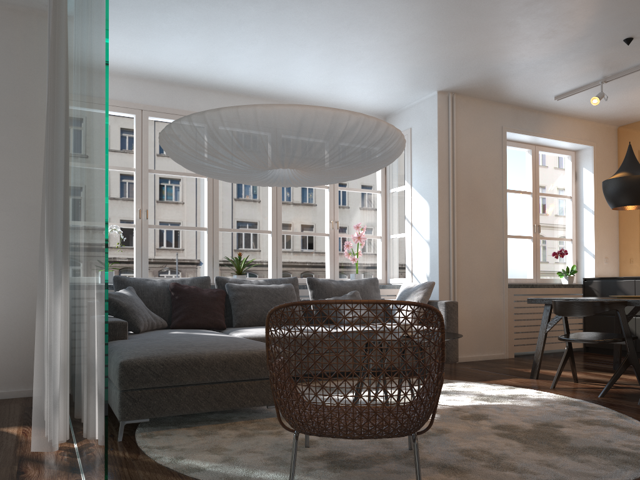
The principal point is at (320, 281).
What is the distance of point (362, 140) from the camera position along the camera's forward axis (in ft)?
9.48

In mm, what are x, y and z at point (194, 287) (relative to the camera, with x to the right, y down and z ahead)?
(-1072, 53, 4728)

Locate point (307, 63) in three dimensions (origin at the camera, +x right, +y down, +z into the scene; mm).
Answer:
(-109, -1957, 4959)

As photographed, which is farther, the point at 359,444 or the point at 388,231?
the point at 388,231

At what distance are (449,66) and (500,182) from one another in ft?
5.08

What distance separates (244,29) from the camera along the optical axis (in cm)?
431

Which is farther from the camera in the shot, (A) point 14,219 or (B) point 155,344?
(A) point 14,219

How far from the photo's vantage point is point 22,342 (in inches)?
155

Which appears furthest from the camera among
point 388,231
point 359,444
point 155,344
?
point 388,231

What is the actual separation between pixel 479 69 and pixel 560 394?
300 cm

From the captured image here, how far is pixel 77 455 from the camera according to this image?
2.52 meters

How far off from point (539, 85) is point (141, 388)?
4803 millimetres

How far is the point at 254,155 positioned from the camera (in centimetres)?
293

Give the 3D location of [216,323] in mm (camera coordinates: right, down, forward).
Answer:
(-859, 348, 4587)

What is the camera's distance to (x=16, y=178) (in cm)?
394

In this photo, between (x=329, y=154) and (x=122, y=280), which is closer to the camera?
(x=329, y=154)

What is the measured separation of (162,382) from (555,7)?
3722mm

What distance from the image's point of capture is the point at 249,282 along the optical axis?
16.7 feet

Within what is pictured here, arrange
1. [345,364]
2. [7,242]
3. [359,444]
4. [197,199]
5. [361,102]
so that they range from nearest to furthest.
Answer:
1. [345,364]
2. [359,444]
3. [7,242]
4. [361,102]
5. [197,199]

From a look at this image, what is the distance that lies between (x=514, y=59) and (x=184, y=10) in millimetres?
2833

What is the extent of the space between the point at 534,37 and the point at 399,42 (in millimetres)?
1080

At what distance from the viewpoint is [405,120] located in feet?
20.2

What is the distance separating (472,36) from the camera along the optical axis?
4.45 m
